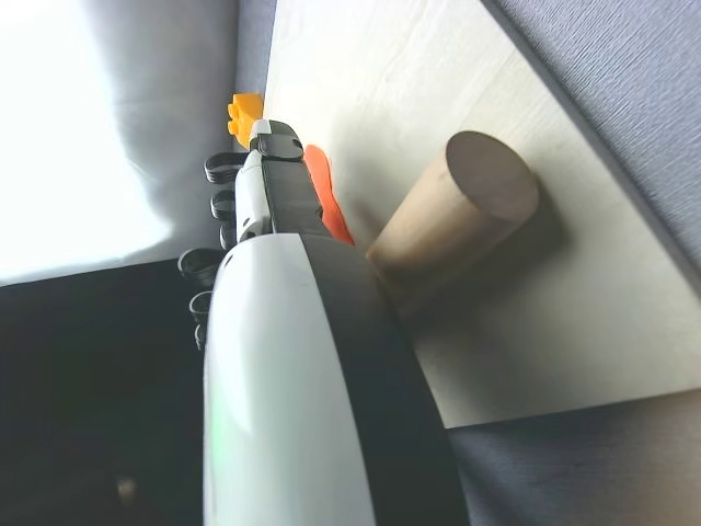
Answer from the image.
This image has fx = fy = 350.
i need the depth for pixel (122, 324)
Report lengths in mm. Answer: 484 mm
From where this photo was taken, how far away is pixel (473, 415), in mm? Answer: 132 mm
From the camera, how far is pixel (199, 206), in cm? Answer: 42.3 cm
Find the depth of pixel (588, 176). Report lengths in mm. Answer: 77 mm
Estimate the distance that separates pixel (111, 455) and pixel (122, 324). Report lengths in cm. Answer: 18.6 cm
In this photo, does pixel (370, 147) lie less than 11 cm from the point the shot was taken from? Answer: no
